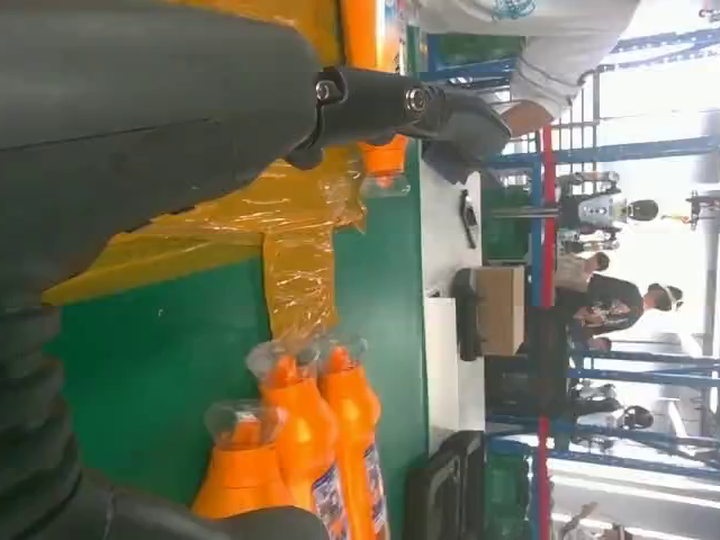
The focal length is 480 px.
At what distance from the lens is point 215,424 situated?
36.6 centimetres

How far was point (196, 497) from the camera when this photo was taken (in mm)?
362

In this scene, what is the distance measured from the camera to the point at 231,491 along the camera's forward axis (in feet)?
1.123

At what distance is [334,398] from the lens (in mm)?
475

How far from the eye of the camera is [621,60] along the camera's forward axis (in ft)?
6.235

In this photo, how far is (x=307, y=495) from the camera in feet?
1.315

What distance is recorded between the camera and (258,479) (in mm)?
350
